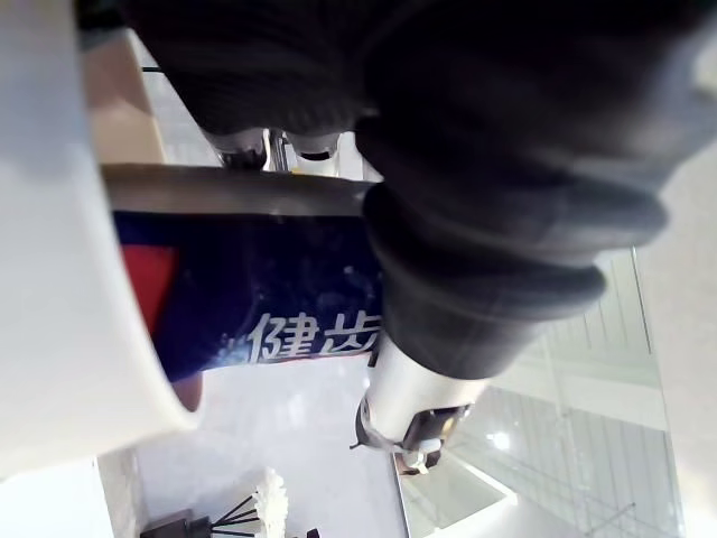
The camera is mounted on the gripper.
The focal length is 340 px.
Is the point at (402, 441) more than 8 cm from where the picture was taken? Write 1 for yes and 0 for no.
1
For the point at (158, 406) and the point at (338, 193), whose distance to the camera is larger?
The point at (338, 193)
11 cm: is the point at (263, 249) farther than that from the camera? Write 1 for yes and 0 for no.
0
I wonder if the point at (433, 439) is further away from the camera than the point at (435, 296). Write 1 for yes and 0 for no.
1
